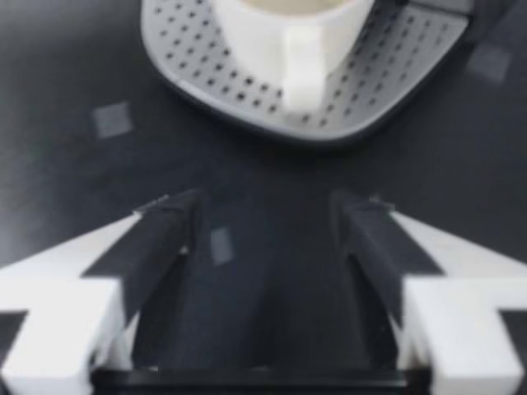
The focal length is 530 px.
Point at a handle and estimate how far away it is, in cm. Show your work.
Position in the image: (305, 76)
Edge pixels: (285, 69), (325, 69)
Size in the image = 325 - 285 = 40 px
Actual size ≈ 1.5 cm
Depth = focal length * actual size / size in the image = 530 * 1.5 / 40 = 19.9 cm
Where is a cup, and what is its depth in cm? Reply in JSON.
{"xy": [288, 49], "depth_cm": 20.0}
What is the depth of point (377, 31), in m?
0.28
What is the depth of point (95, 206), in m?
0.30
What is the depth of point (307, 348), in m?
0.28
